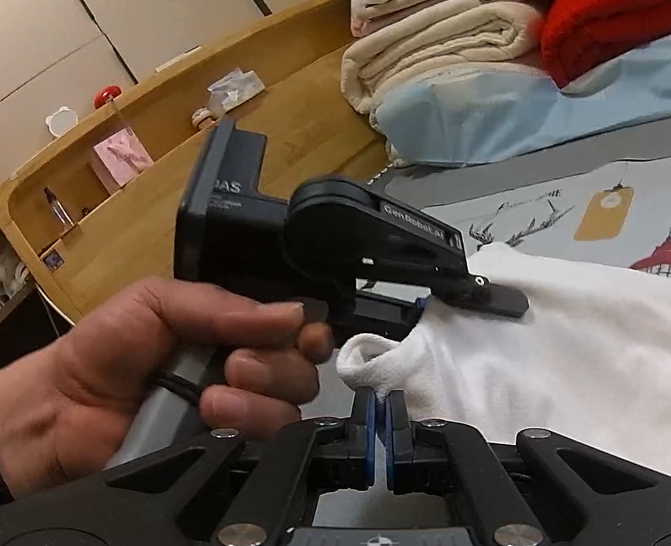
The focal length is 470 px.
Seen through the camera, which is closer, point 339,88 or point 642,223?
point 642,223

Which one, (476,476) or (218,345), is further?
(218,345)

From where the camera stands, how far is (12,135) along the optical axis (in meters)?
1.054

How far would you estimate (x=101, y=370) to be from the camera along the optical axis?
0.633 ft

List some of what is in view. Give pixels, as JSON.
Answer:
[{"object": "white garment", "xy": [667, 371]}]

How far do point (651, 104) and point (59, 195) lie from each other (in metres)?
1.280

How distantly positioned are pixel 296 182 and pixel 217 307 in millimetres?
1110

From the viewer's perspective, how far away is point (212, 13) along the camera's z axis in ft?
4.196

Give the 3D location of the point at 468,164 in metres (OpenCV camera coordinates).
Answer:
(0.297, -0.249, 1.015)

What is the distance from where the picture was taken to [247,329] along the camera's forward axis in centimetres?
20.0

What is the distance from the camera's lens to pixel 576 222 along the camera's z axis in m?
0.545

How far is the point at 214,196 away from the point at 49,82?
1.283 meters

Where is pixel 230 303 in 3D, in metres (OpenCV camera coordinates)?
(-0.046, 0.013, 0.202)

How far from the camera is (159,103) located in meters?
1.123

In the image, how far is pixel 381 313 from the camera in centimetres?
28.0

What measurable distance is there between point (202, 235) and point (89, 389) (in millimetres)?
91

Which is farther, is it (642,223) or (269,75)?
(269,75)

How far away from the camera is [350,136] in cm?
136.4
